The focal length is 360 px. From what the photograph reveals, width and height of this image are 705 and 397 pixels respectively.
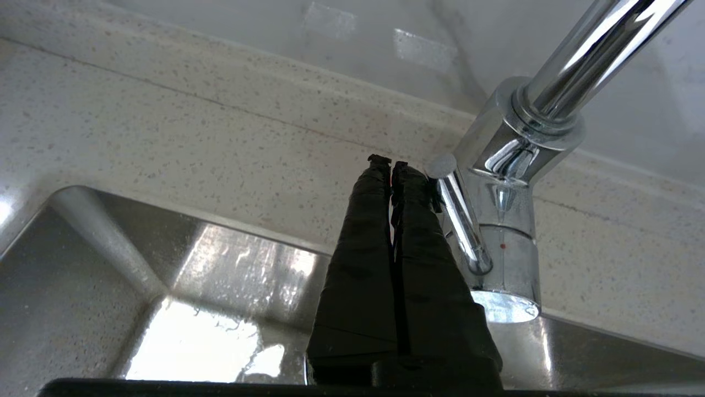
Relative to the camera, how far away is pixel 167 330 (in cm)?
38.6

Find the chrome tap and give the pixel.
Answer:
(504, 209)

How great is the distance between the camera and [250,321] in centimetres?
40.2

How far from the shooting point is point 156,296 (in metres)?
0.376

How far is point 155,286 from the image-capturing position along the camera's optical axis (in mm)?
363

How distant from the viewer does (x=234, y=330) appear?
39.9cm

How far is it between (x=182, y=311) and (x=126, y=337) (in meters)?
0.055

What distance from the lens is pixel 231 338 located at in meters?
0.394

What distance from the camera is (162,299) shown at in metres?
0.384

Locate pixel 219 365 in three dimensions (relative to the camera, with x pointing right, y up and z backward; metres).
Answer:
(-0.143, -0.172, -0.379)

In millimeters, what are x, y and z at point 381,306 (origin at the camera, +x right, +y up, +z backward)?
(6, -22, -78)

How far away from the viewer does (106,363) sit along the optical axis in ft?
1.139
